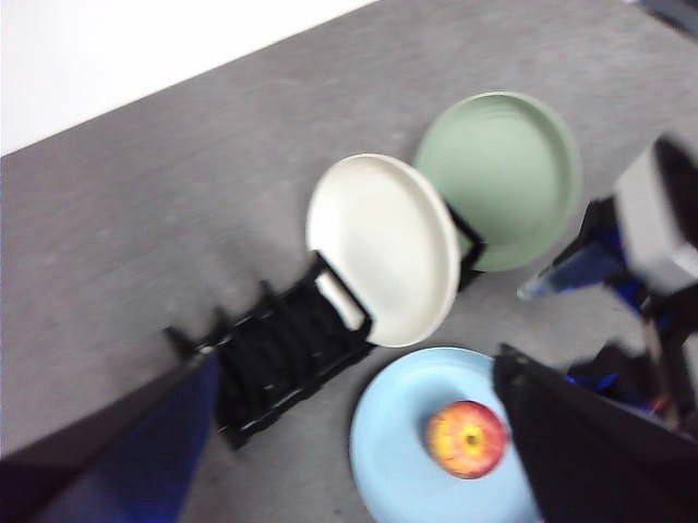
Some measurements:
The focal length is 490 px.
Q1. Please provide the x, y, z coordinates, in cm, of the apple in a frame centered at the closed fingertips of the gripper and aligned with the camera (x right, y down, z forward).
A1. (10.0, 13.3, 32.5)

